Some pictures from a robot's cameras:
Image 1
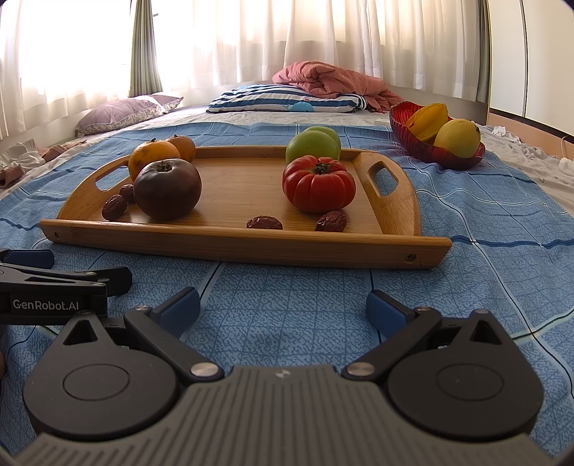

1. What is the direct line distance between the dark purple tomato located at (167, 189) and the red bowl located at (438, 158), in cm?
It's about 43.5 cm.
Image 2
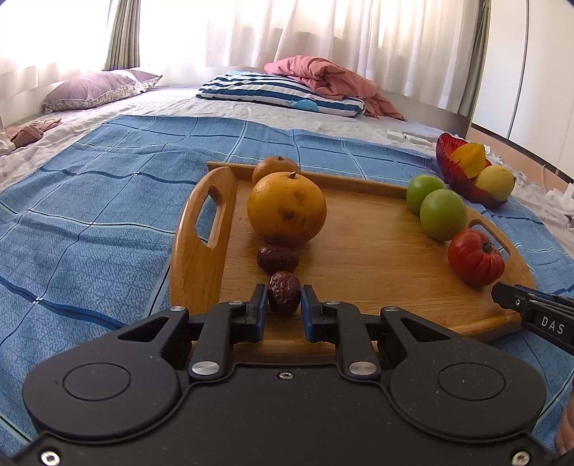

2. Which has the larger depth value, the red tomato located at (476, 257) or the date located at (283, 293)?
The red tomato is further.
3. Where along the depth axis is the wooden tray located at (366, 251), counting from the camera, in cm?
Approximately 24.8 cm.
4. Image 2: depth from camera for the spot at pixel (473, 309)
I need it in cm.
The spot at pixel (473, 309) sits about 19.4 cm away.
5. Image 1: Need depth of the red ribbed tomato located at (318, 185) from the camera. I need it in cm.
It's roughly 21.7 cm from the lens.
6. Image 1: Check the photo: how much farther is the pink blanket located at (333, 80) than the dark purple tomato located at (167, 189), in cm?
Around 81.5 cm deeper.
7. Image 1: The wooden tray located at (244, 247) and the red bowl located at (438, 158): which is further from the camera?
The red bowl lies farther out.
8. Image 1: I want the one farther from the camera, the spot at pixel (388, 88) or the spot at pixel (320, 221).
My answer is the spot at pixel (388, 88).
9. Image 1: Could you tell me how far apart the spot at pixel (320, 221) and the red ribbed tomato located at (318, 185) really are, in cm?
Straight line: 3.5 cm.
